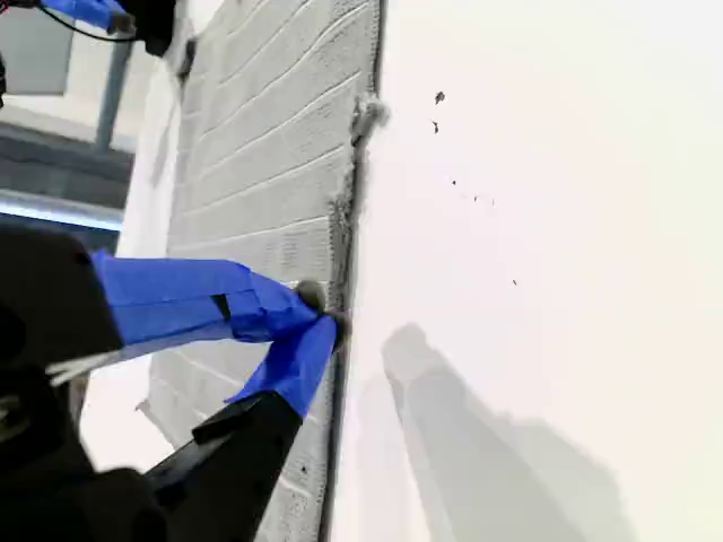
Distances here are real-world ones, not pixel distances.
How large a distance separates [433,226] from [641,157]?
57mm

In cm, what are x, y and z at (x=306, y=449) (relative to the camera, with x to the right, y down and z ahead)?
(-2.0, 6.2, 17.6)

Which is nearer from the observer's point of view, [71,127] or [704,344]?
[704,344]

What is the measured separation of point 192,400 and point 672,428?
25.8 centimetres

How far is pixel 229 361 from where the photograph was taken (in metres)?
0.252

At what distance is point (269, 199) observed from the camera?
23.9 centimetres

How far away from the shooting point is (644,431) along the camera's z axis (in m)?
0.090

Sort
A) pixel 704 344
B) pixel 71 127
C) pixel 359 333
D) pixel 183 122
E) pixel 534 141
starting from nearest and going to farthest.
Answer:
pixel 704 344
pixel 534 141
pixel 359 333
pixel 183 122
pixel 71 127

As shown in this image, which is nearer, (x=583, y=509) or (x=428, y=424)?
(x=583, y=509)

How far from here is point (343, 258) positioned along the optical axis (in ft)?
0.572

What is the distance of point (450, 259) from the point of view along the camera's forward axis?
135mm

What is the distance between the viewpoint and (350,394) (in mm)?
164

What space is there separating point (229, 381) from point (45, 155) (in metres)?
1.923

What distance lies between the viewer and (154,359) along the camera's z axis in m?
0.378

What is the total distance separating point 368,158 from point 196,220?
20.0cm

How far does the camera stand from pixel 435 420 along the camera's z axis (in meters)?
0.131

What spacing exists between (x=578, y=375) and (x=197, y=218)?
11.32 inches

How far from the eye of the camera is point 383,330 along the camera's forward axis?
15.5 centimetres

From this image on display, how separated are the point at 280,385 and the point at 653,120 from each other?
0.088 meters

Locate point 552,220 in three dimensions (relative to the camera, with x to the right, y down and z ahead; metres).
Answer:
(0.041, -0.011, 0.111)

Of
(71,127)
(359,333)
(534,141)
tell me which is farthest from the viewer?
(71,127)

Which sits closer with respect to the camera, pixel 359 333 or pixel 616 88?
pixel 616 88

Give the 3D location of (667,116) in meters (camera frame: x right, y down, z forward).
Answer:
(0.055, -0.028, 0.094)
